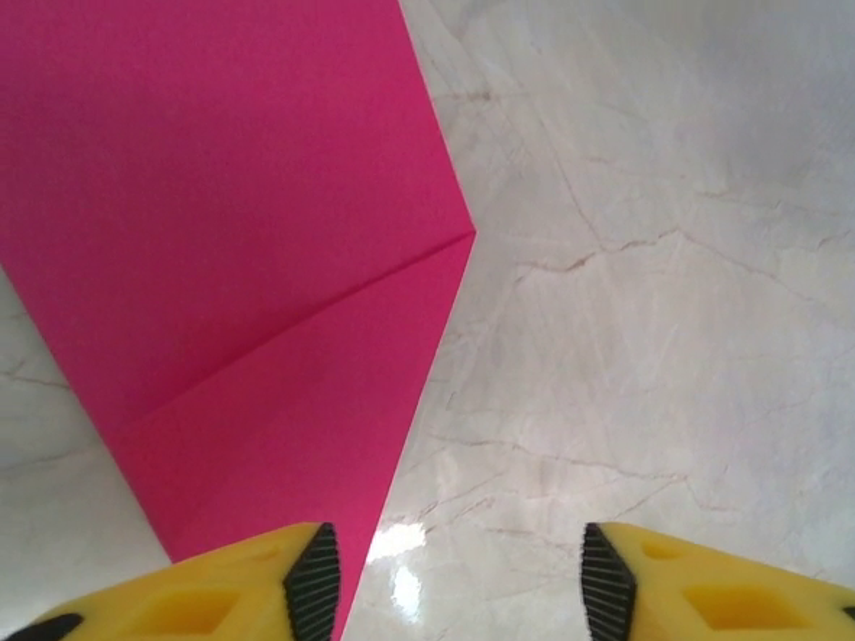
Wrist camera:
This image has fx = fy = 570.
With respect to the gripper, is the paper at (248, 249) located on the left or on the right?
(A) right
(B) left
(B)
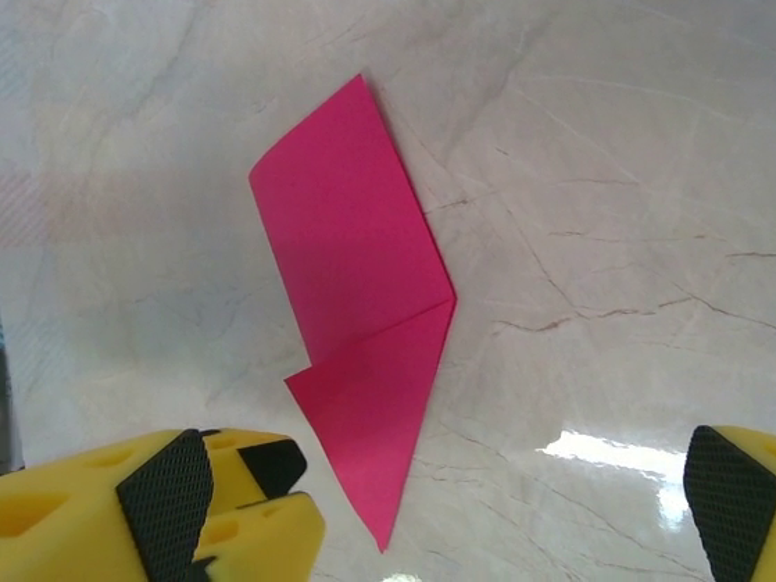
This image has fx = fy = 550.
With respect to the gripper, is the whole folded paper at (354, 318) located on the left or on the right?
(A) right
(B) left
(B)
